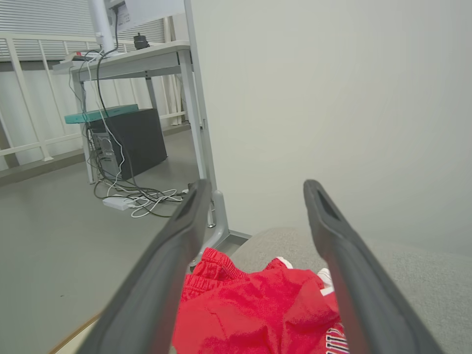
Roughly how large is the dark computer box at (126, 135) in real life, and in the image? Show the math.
Real size ≈ 44.7 cm
Opposite edges: (121, 114), (136, 174)
Apparent size = √((136 − 121)² + (174 − 114)²) = 62 px
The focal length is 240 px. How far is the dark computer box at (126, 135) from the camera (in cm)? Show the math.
Distance from the camera = focal length × real size ÷ apparent size = 240 × 44.7 ÷ 62 = 173.0 cm
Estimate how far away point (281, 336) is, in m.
0.220
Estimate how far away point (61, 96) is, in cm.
217.9
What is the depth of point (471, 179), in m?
0.525
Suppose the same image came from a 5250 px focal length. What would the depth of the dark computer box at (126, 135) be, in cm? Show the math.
Distance from the camera = focal length × real size ÷ apparent size = 5250 × 44.7 ÷ 62 = 3785.1 cm
